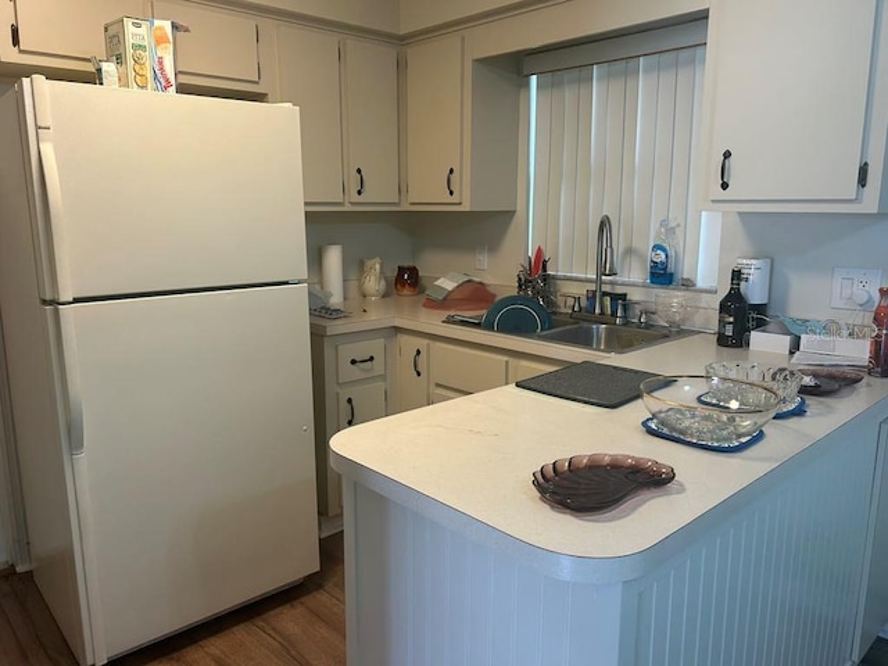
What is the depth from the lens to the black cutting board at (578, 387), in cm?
171.7
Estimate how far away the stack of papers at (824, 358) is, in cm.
187.9
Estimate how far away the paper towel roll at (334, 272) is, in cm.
319.5
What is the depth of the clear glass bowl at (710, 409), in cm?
141.0
